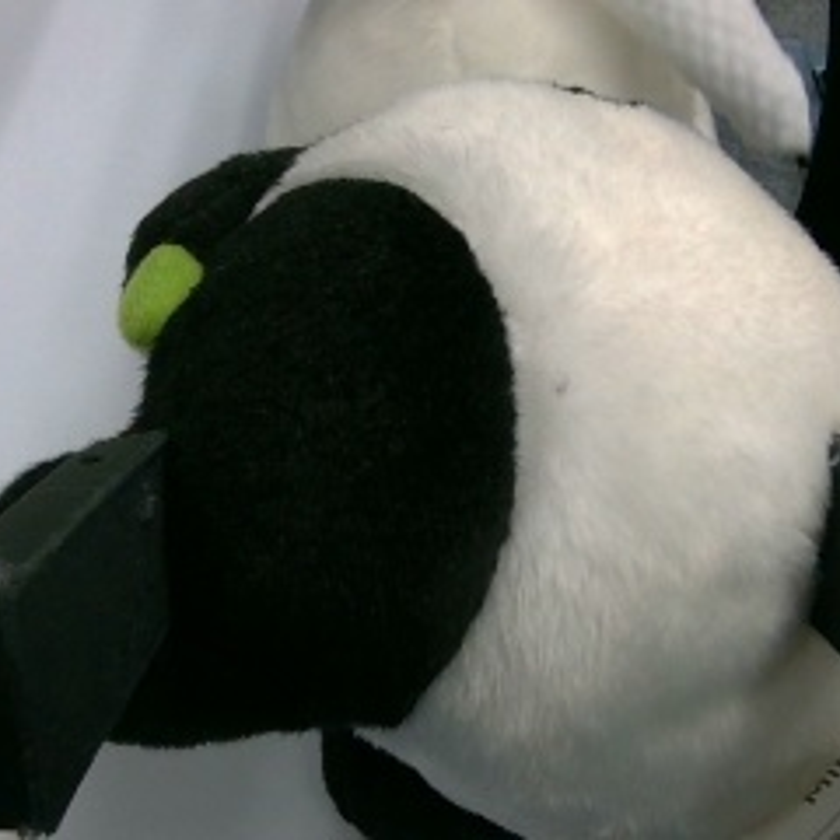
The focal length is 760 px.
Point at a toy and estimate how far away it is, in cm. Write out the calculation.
Pixel: (519, 358)
Endpoints: (170, 454), (825, 465)
Apparent size = √((825 − 170)² + (465 − 454)²) = 655 px
True size ≈ 7.7 cm
Depth = focal length × true size / apparent size = 760 × 7.7 / 655 = 8.9 cm
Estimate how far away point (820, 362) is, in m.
0.093
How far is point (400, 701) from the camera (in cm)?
8.5
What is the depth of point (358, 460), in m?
0.093
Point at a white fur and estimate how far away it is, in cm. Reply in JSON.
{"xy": [638, 708], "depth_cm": 8.3}
